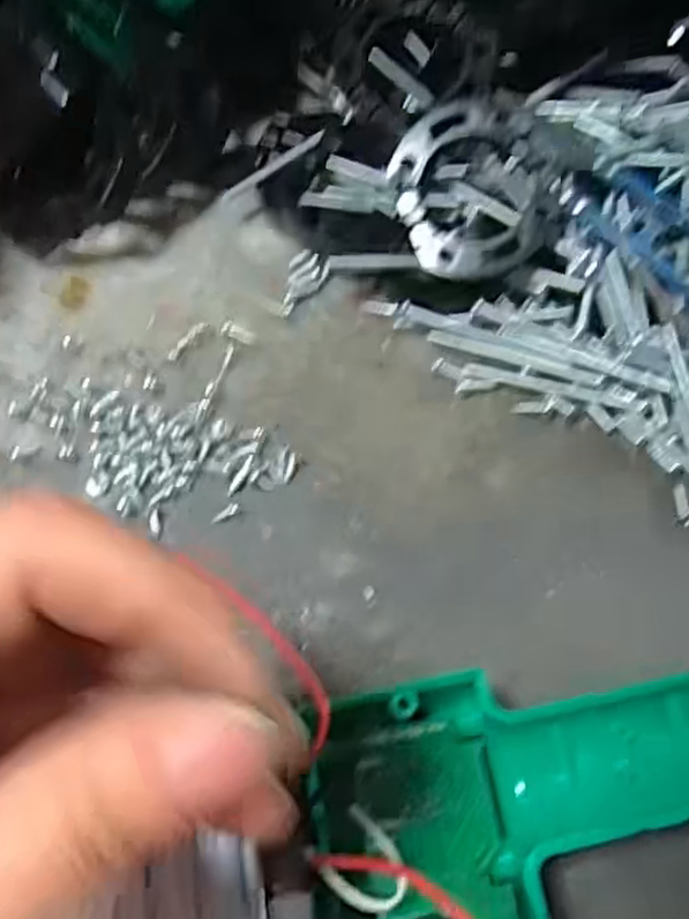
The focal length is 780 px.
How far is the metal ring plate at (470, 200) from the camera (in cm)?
26.6
